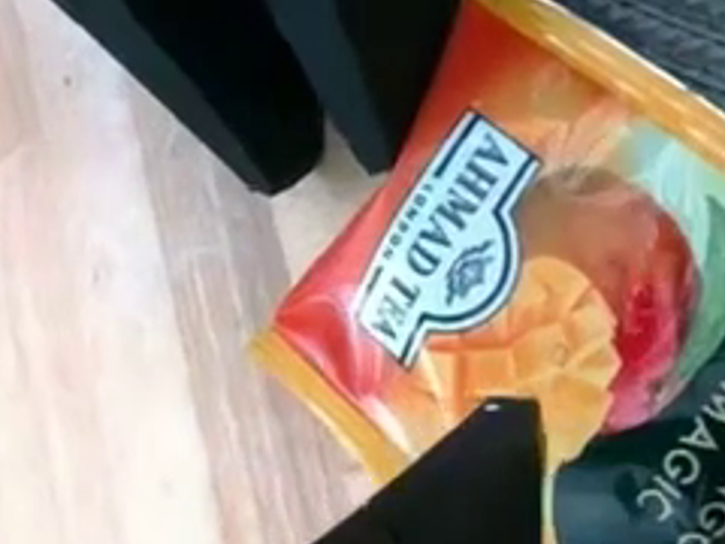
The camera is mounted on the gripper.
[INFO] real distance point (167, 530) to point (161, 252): 4.2 centimetres.
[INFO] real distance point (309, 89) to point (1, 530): 9.7 centimetres.
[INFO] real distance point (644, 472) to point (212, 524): 7.4 centimetres.
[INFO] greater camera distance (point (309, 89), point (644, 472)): Point (309, 89).
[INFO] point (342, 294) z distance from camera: 13.2 centimetres.
